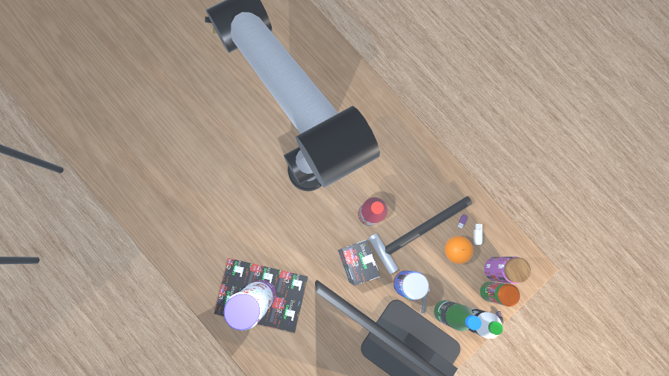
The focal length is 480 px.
As seen in the photo, which lies farther from the camera: the bottle @ (488, 324) or the jar @ (246, 309)?
Answer:
the bottle
Can you tell how far the can @ (500, 293) is from the camera?
Answer:
around 1.14 m
What's farther from the viewpoint: the spot at (162, 327) or the spot at (291, 288)?
Answer:
the spot at (162, 327)
Please give distance of the can @ (500, 293) from the spot at (119, 312).
Answer:
around 1.51 m
Say the depth of the spot at (620, 277).
Answer:
around 2.05 m
Please report the distance between the lens and the spot at (458, 250).
Answer:
around 1.22 m
Give me the range from the camera to the spot at (405, 304).
Answer:
around 1.25 m
Please compute the straight-line distance between the jar @ (246, 309) and the bottle @ (488, 324).
Answer:
around 0.60 m
